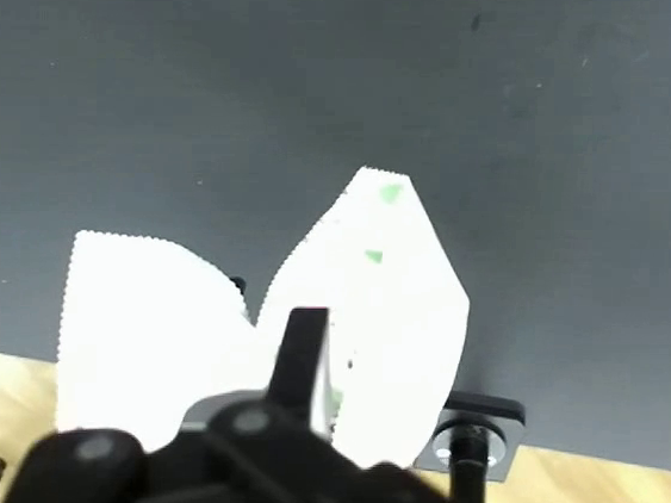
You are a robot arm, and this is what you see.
Q: Camera-to-point at (297, 477) range?
A: ~10.2 cm.
Q: Give me the direct distance from the point at (215, 312) to the point at (535, 371).
A: ~35.8 cm.
Q: Is the point at (302, 292) less than 50 cm away from where the picture was taken? (Y/N)
A: Y.
